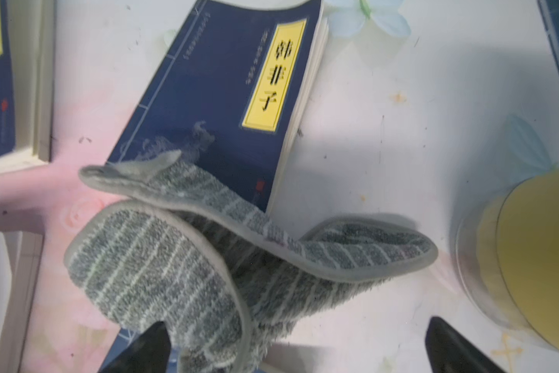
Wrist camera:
The gripper-frame move from the fingertips to the dark blue book near x=221, y=107 is 6 centimeters to the left, 4 centimeters up and 15 centimeters forward.
Along its own axes, the gripper should go toward the grey cloth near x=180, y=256 by 6 centimeters to the left and 0 centimeters up.
Straight-line range from the fingertips to the yellow label near x=272, y=84: 17 centimeters.
The approach-axis offset between the TCP and the grey cloth is 3 centimeters.
